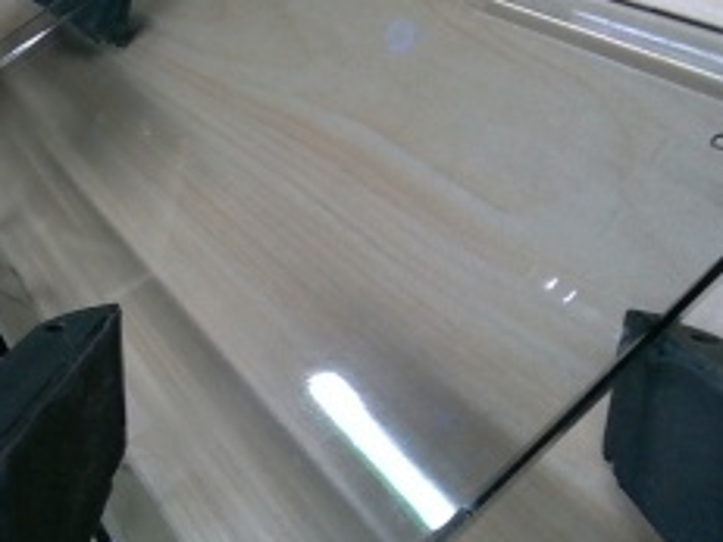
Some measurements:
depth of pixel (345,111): 0.16 meters
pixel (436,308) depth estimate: 0.13 meters
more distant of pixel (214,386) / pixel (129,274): Pixel (129,274)
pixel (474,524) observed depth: 0.11 meters
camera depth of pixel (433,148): 0.14 meters
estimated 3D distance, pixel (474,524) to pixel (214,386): 0.06 meters
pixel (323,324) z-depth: 0.14 meters
